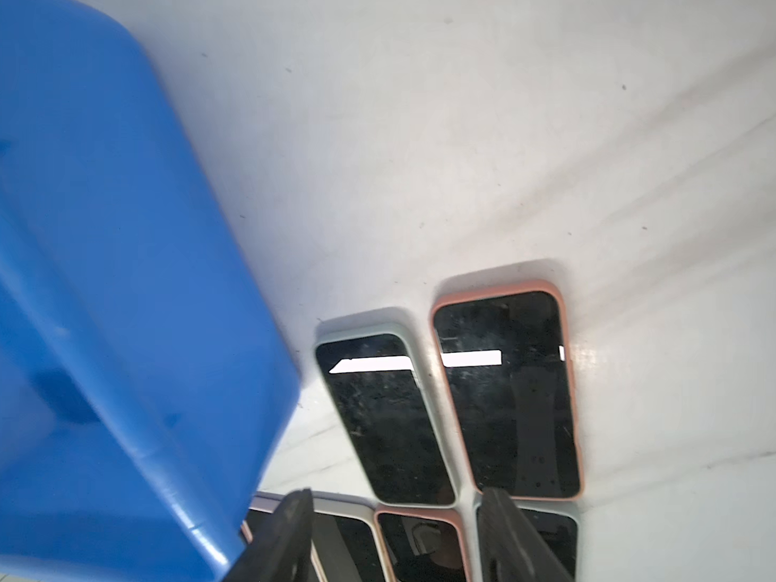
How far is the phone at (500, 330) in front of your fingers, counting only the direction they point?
11.3 cm
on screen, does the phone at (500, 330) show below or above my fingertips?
Above
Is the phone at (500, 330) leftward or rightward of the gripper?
Right
